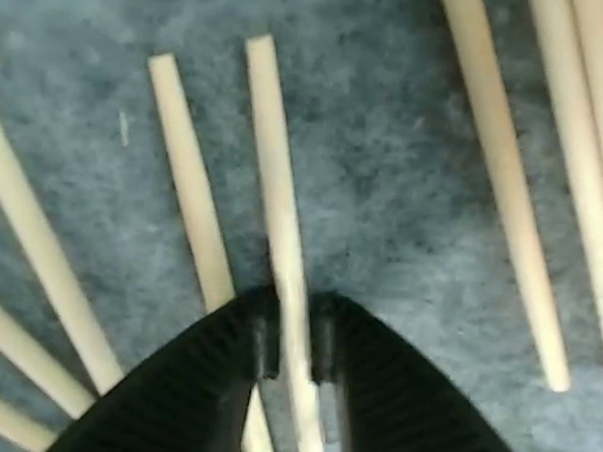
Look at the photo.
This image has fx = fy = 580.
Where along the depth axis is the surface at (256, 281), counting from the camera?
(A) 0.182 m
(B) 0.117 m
B
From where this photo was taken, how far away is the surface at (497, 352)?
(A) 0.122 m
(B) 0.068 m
A
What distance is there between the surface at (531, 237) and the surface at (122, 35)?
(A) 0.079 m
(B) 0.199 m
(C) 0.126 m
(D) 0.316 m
A
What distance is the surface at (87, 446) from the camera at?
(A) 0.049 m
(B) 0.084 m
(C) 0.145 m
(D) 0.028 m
B
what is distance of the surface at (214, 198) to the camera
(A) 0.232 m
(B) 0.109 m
B
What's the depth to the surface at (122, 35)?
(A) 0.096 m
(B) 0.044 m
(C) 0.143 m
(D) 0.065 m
A
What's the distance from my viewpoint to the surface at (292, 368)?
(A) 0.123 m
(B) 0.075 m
A
